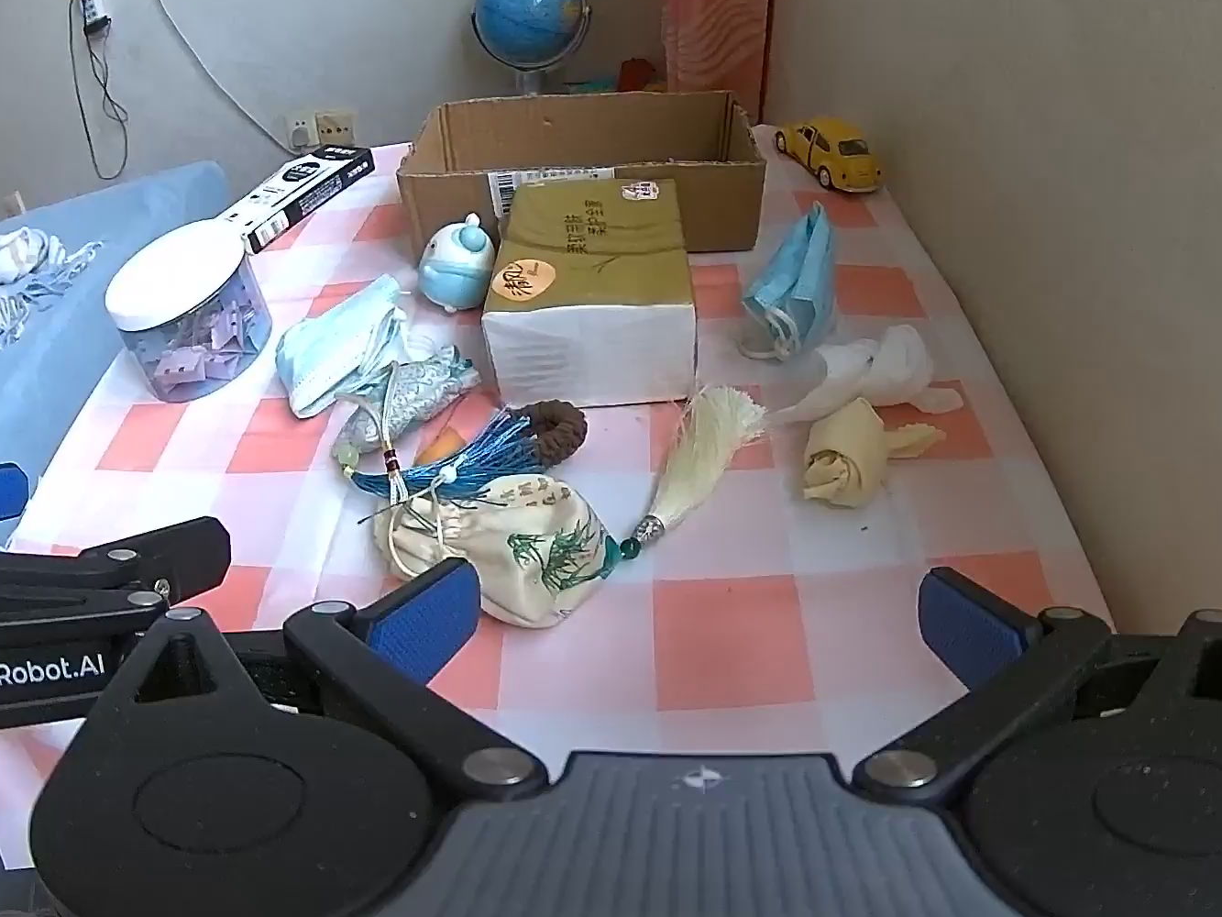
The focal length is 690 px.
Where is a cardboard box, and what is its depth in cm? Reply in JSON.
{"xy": [478, 151], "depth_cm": 48.5}
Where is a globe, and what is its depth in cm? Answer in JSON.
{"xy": [529, 19], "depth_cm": 101.2}
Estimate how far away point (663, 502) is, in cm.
28.4
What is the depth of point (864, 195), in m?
0.517
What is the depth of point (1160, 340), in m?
0.238
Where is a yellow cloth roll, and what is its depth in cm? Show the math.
Position in the image: (850, 446)
Endpoints: (832, 414), (884, 475)
Apparent size = sqrt((884 - 832)^2 + (475 - 414)^2) = 80 px
Real size ≈ 3.4 cm
Depth = focal length * real size / apparent size = 690 * 3.4 / 80 = 29.3 cm
